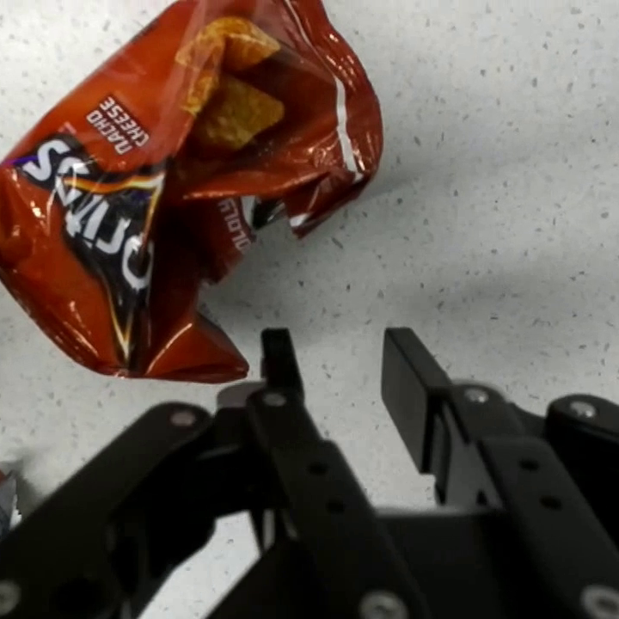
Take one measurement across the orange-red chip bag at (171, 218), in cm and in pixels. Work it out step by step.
Actual size ≈ 12.3 cm
Opposite edges: (40, 326), (360, 64)
Size in pixels = √((360 - 40)² + (326 - 64)²) = 414 px
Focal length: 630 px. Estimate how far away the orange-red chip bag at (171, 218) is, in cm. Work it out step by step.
Distance = focal length · actual size / size in pixels = 630 · 12.3 / 414 = 18.7 cm
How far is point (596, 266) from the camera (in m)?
0.26
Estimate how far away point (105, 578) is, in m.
0.09
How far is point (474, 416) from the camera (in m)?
0.12
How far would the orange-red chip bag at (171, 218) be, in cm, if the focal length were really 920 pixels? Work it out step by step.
Distance = focal length · actual size / size in pixels = 920 · 12.3 / 414 = 27.3 cm
